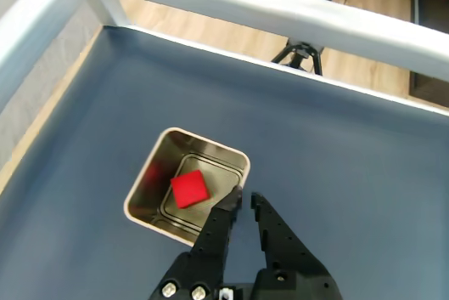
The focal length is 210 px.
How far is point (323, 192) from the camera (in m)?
0.251
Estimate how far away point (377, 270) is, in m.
0.221
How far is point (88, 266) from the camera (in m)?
0.218
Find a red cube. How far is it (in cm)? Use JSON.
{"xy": [188, 186], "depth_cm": 22.2}
